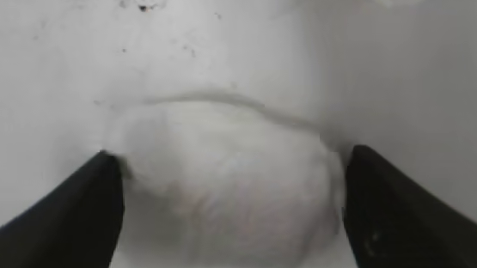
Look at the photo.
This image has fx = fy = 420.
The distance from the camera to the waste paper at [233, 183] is 4.4 inches.
